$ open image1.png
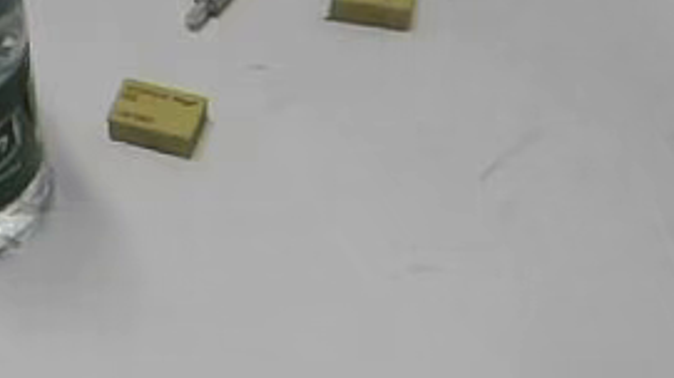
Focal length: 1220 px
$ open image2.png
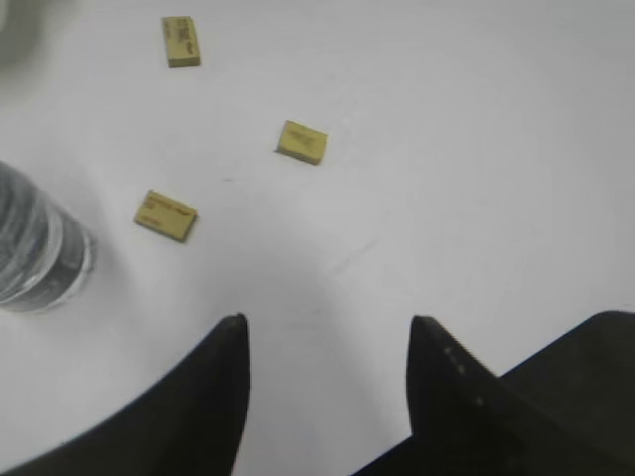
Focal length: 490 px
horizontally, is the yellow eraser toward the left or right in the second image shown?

left

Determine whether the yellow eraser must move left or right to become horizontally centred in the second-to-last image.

right

